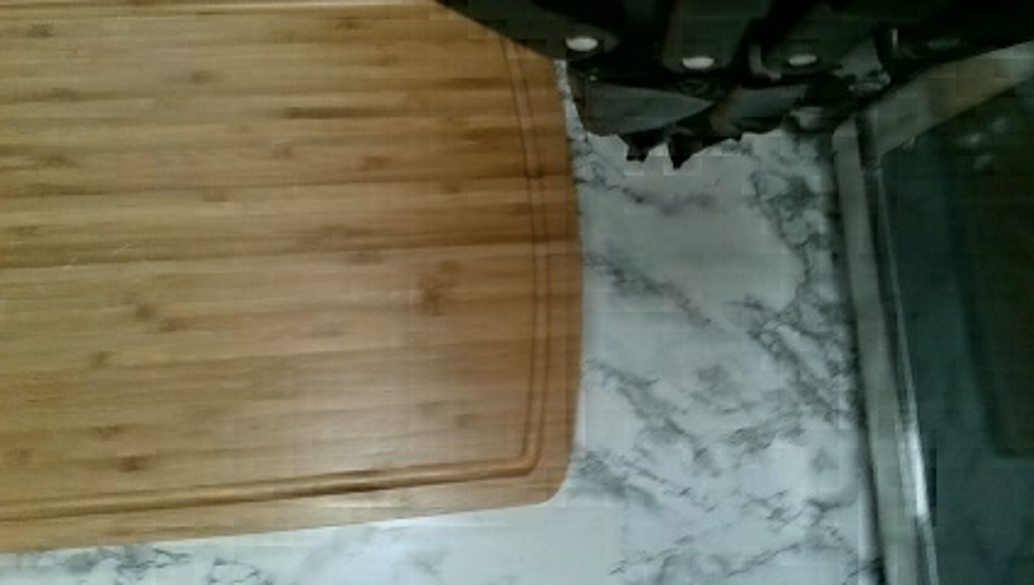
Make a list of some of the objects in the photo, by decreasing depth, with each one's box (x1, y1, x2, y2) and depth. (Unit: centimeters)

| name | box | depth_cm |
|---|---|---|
| black glass stovetop | [880, 80, 1034, 585] | 39.4 |
| wooden cutting board | [0, 0, 580, 548] | 38.4 |

